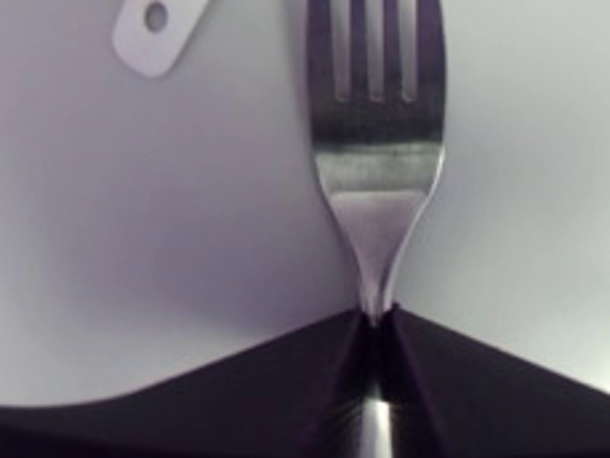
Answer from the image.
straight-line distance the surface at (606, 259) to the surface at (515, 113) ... 3 centimeters
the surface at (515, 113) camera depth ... 11 centimeters
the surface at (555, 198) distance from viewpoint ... 11 centimeters
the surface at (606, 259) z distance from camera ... 11 centimeters
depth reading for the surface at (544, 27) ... 10 centimeters
